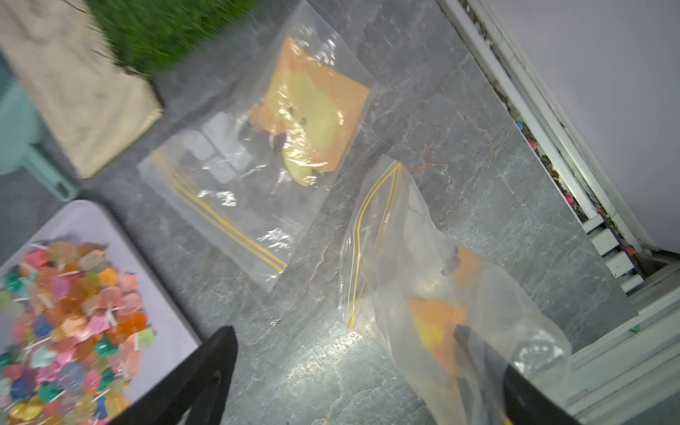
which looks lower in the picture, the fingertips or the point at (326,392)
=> In the picture, the point at (326,392) appears lower than the fingertips.
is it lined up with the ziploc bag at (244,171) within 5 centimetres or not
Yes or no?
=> No
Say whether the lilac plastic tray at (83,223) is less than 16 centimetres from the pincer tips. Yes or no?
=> No
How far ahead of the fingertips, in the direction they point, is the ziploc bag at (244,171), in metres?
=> Moving straight along its axis, the tool tip reaches the level of the ziploc bag at (244,171) after 0.201 metres.
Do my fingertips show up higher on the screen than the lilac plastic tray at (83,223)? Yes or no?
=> No.
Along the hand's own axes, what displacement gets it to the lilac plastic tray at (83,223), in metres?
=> The hand-frame displacement from the fingertips to the lilac plastic tray at (83,223) is 0.319 metres to the left, 0.060 metres down and 0.188 metres forward.
